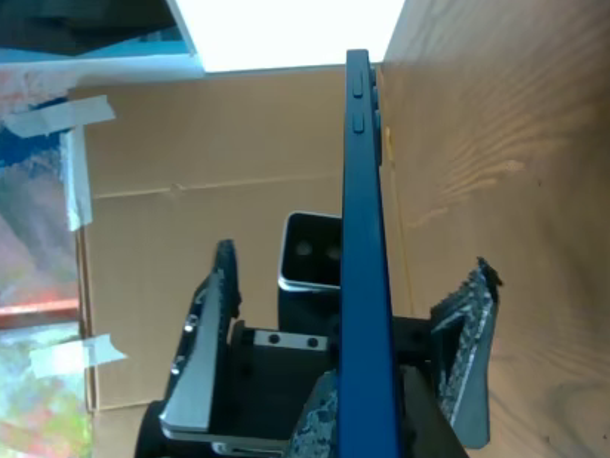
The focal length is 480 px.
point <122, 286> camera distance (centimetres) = 87
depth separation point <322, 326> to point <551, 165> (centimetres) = 10
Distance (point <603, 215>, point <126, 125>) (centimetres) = 82
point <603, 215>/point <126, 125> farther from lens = point <126, 125>
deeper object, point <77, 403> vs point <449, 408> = point <77, 403>
